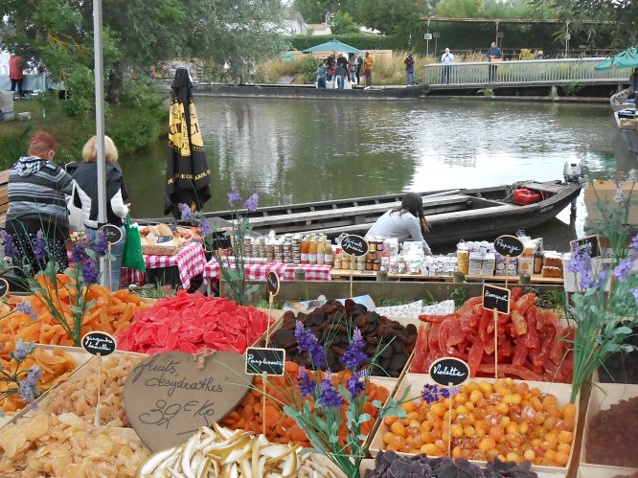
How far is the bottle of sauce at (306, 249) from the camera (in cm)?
565.2
